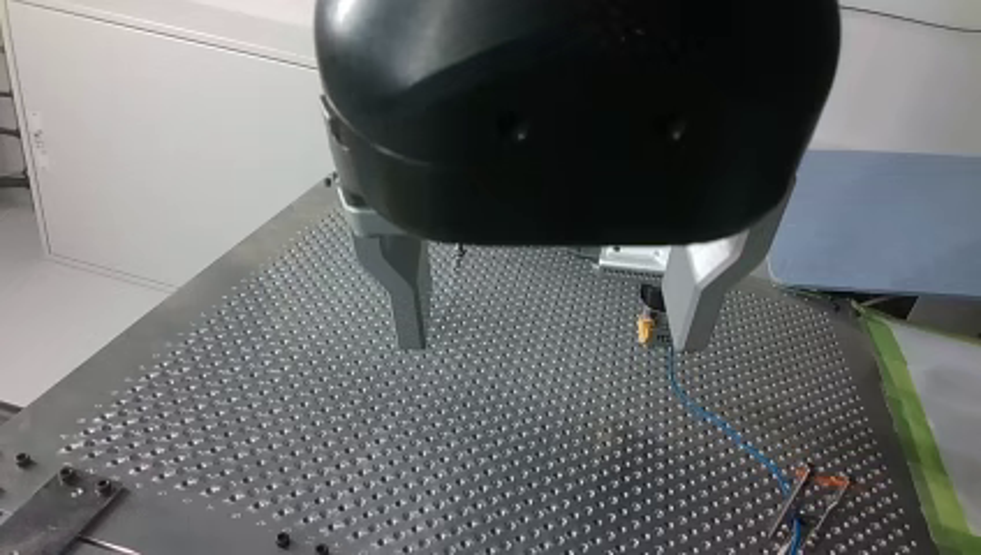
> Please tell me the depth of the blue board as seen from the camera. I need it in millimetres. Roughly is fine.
Approximately 1157 mm
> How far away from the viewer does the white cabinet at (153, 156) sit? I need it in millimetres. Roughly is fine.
Approximately 1837 mm
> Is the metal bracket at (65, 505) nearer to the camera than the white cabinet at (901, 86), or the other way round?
The metal bracket
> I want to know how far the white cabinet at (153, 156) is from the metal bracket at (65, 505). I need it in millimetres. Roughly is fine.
Approximately 1543 mm
